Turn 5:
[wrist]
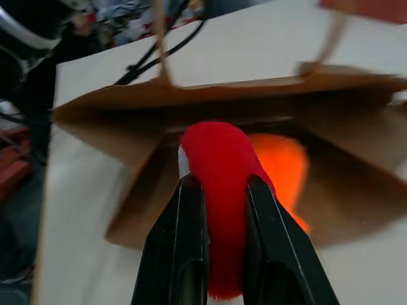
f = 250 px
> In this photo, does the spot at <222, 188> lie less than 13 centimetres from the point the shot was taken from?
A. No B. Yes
B
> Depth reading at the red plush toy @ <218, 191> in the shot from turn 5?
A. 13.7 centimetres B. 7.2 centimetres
B
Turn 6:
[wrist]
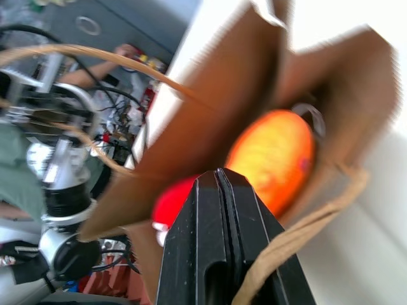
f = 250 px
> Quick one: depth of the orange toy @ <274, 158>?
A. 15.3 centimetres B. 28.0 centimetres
A
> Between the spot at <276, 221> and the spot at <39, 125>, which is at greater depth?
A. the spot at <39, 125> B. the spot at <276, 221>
A
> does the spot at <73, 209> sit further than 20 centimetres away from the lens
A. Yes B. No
A
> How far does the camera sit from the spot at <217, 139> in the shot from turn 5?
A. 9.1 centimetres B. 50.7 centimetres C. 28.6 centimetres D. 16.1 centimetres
A
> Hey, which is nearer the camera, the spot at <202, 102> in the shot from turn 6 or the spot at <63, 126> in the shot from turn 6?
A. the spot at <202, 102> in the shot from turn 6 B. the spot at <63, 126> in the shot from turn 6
A
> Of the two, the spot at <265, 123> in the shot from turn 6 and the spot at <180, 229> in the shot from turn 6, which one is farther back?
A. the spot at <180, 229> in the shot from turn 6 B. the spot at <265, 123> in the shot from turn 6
B
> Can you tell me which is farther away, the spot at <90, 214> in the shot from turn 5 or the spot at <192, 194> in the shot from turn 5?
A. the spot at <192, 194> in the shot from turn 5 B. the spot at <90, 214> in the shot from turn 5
B
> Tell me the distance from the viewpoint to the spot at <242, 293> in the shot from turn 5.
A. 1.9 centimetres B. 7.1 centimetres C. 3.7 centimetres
B
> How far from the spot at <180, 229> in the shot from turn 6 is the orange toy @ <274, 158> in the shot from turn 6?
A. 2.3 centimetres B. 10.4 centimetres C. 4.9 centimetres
B
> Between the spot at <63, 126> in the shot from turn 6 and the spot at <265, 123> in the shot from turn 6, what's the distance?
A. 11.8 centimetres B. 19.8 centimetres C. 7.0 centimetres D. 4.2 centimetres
B
